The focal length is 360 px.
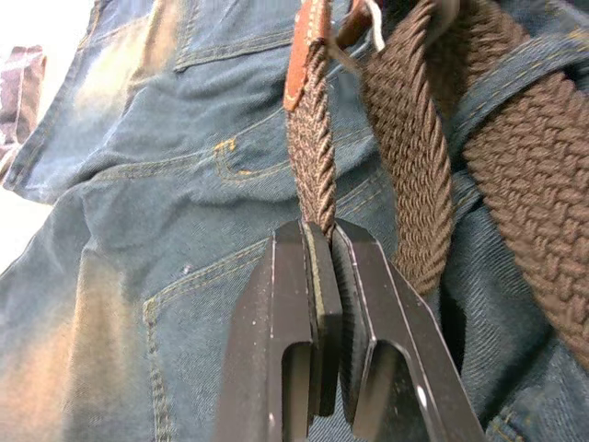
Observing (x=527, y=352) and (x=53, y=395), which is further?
(x=53, y=395)

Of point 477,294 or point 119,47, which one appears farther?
point 119,47

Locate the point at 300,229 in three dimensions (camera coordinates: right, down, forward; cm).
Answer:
(0.1, 0.2, 8.4)

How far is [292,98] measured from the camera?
11.6 centimetres

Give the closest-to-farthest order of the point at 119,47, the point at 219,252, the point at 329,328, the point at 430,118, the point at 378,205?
the point at 329,328, the point at 430,118, the point at 378,205, the point at 219,252, the point at 119,47

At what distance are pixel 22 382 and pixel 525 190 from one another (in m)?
0.354

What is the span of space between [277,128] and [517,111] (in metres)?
0.130

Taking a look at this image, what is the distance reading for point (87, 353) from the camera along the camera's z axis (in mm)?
245

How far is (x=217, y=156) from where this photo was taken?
0.774 ft

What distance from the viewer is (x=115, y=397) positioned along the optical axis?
222 millimetres

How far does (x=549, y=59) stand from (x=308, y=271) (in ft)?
0.341

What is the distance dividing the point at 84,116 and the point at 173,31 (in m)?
0.138

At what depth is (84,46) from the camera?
1.436 feet

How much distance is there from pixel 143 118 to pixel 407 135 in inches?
9.37

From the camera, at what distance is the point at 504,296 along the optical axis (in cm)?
11.3

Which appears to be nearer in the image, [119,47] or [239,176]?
[239,176]

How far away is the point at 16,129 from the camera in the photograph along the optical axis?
42.5 centimetres

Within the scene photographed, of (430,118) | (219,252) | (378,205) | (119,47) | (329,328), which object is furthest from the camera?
(119,47)

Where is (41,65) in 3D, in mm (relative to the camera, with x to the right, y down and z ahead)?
(-351, -215, 500)

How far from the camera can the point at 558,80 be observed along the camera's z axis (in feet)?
0.368

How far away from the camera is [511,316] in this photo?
0.111 meters

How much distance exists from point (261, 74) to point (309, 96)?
0.147 meters

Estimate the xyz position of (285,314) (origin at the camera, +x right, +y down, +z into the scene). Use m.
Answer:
(-0.001, 0.016, 0.062)
